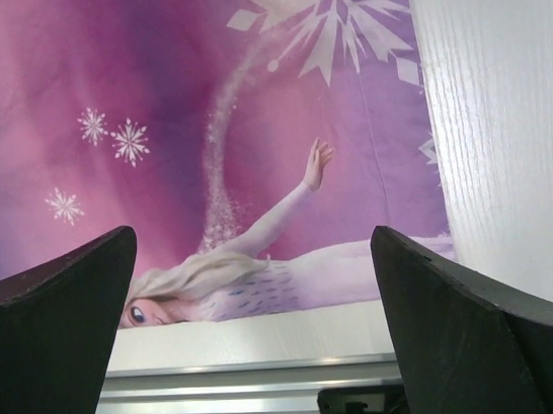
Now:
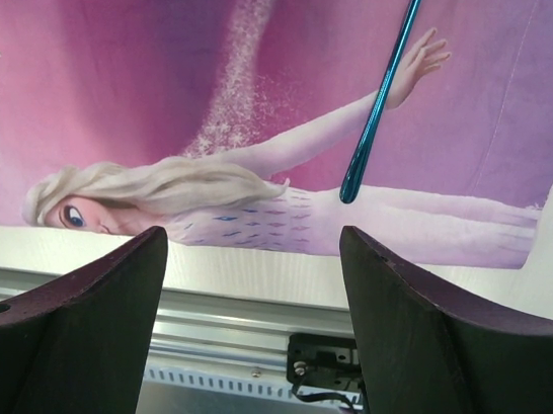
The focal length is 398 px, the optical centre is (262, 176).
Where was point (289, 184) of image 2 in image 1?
[270, 258]
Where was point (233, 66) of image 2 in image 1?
[213, 188]
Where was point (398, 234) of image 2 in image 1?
[359, 278]
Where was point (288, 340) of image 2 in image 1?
[317, 397]
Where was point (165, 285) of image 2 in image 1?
[213, 363]
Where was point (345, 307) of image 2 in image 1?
[351, 354]
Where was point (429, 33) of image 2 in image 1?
[317, 141]
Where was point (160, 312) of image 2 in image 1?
[212, 389]
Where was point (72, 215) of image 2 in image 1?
[136, 313]
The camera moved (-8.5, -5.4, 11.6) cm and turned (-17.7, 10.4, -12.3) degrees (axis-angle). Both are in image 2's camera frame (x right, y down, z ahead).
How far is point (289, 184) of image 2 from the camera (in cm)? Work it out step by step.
Match in image 1: (270, 258)
Lens distortion: small
Corrected for the turn = (270, 258) rotated by (17.7, -10.4, 12.3) degrees = (193, 127)
Shift in x = 193 - 289 = -96 px
Pixels from centre = 193 - 262 = -69 px
Depth = (focal length · move right - pixels from centre · move ahead) / shift = (398 · (-8.5) - (-69) · 11.6) / (-96) = (-3383 - (-800.4)) / (-96) = -2582.6 / (-96) = 26.9 cm
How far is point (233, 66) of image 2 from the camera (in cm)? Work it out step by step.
Match in image 1: (213, 188)
Lens distortion: small
Corrected for the turn = (213, 188) rotated by (17.7, -10.4, 12.3) degrees = (146, 40)
Shift in x = 146 - 233 = -87 px
Pixels from centre = 146 - 262 = -116 px
Depth = (focal length · move right - pixels from centre · move ahead) / shift = (398 · (-8.5) - (-116) · 11.6) / (-87) = (-3383 - (-1345.6)) / (-87) = -2037.4 / (-87) = 23.4 cm
